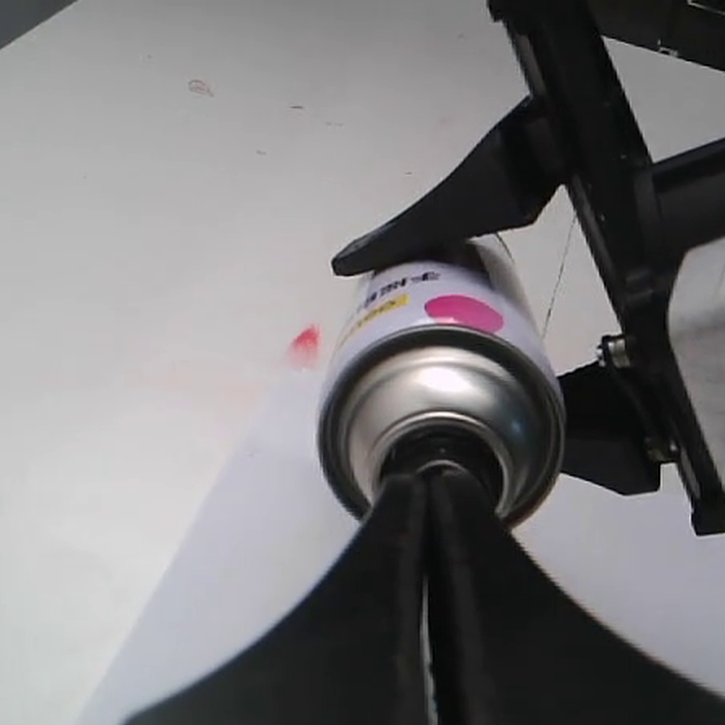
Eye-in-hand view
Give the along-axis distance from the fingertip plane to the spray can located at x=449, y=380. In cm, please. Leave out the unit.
4.4
